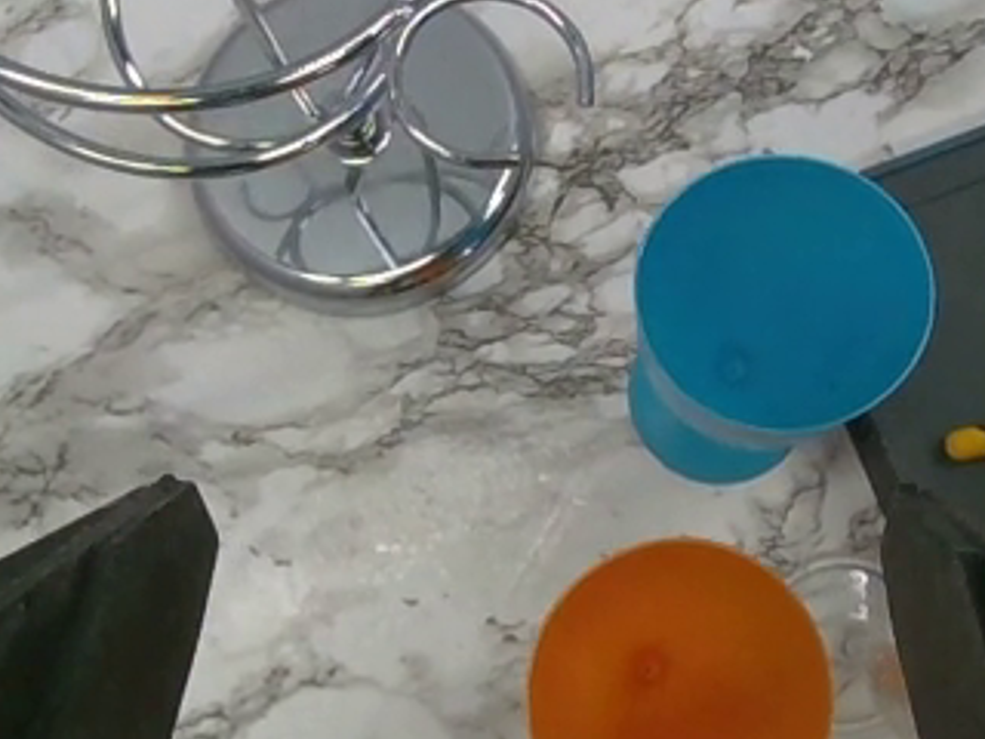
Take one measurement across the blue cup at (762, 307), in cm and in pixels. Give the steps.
Real size ~ 8.1 cm
Endpoints: (691, 186), (834, 427)
Size in the image = sqrt((834 - 691)**2 + (427 - 186)**2) = 280 px
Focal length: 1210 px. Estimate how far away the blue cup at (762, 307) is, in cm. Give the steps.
Distance from the camera = focal length * real size / size in the image = 1210 * 8.1 / 280 = 35.0 cm
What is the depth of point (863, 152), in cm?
52.5
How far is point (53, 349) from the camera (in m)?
0.501
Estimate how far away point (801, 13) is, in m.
0.537
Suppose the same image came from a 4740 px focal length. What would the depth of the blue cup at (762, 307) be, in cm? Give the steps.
Distance from the camera = focal length * real size / size in the image = 4740 * 8.1 / 280 = 137.1 cm
